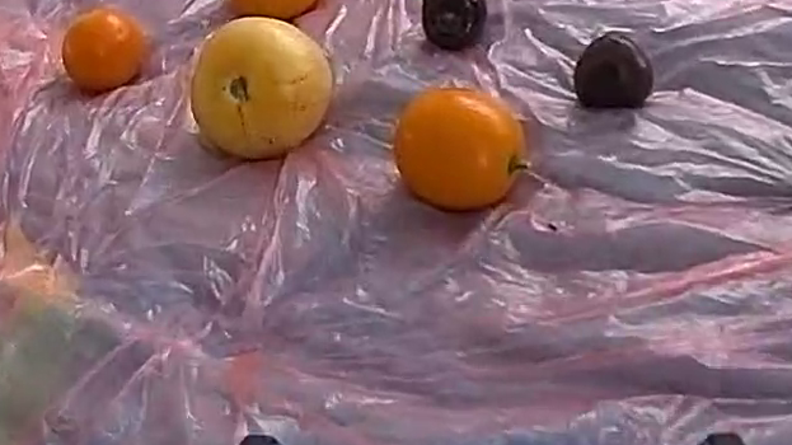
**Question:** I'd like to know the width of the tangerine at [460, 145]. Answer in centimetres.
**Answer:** 4.2

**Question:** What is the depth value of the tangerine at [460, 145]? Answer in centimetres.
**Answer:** 24.2

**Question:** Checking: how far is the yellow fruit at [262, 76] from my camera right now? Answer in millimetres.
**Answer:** 256

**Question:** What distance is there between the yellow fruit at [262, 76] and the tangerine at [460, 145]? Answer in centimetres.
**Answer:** 7.5

